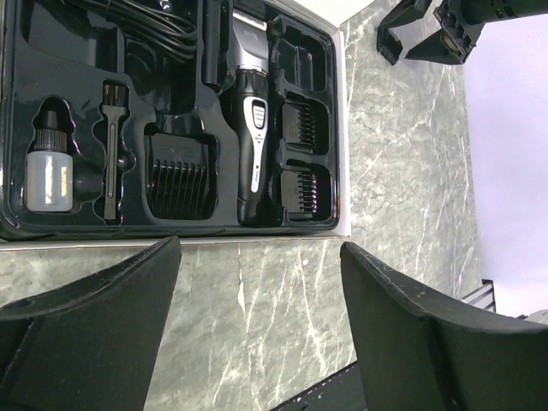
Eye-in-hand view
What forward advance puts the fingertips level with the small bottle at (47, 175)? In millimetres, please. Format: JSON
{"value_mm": 39}
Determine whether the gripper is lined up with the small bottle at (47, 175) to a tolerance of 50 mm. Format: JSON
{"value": false}
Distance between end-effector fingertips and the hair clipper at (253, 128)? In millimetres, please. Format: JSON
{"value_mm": 142}
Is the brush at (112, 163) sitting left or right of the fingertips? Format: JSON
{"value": "left"}
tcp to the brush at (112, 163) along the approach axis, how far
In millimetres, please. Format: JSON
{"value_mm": 61}
